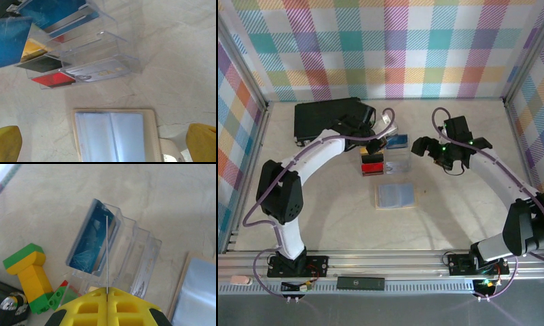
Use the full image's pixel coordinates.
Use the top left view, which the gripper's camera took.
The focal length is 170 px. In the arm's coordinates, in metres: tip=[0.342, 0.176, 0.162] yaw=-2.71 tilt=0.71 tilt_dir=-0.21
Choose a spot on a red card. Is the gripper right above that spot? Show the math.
Red card: pixel (54, 79)
Where the gripper would land: (167, 92)
Offset right in the picture ~ -0.183 m
Offset up in the picture ~ 0.011 m
Picture right, in the arm's axes = (cos(yaw), sin(yaw)) = (cos(-2.71), sin(-2.71)) = (-0.908, -0.418)
Picture up, in the arm's axes = (-sin(yaw), cos(yaw)) = (0.418, -0.908)
Move = offset right * picture right + offset up * picture up = -0.183 * (-0.908, -0.418) + 0.011 * (0.418, -0.908) = (0.171, 0.067) m
New position = tip + move = (0.342, 0.176) + (0.171, 0.067) = (0.513, 0.243) m
Distance to move = sqrt(0.171**2 + 0.067**2) = 0.184 m
Lined up (within 0.02 m)? 0.184 >= 0.02, so no
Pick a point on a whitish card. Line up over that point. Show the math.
Whitish card: pixel (98, 71)
Where the gripper would land: (167, 92)
Offset right in the picture ~ -0.087 m
Offset up in the picture ~ 0.028 m
Picture right, in the arm's axes = (cos(yaw), sin(yaw)) = (cos(-2.71), sin(-2.71)) = (-0.908, -0.418)
Picture up, in the arm's axes = (-sin(yaw), cos(yaw)) = (0.418, -0.908)
Move = offset right * picture right + offset up * picture up = -0.087 * (-0.908, -0.418) + 0.028 * (0.418, -0.908) = (0.091, 0.011) m
New position = tip + move = (0.342, 0.176) + (0.091, 0.011) = (0.433, 0.187) m
Distance to move = sqrt(0.091**2 + 0.011**2) = 0.092 m
Lined up to begin with (within 0.02 m)? 0.092 >= 0.02, so no
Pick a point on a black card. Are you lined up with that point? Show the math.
Black card: pixel (38, 63)
Where the gripper would land: (167, 92)
Offset right in the picture ~ -0.185 m
Offset up in the picture ~ 0.040 m
Picture right, in the arm's axes = (cos(yaw), sin(yaw)) = (cos(-2.71), sin(-2.71)) = (-0.908, -0.418)
Picture up, in the arm's axes = (-sin(yaw), cos(yaw)) = (0.418, -0.908)
Move = offset right * picture right + offset up * picture up = -0.185 * (-0.908, -0.418) + 0.040 * (0.418, -0.908) = (0.185, 0.041) m
New position = tip + move = (0.342, 0.176) + (0.185, 0.041) = (0.527, 0.217) m
Distance to move = sqrt(0.185**2 + 0.041**2) = 0.189 m
Lined up (within 0.02 m)? 0.189 >= 0.02, so no
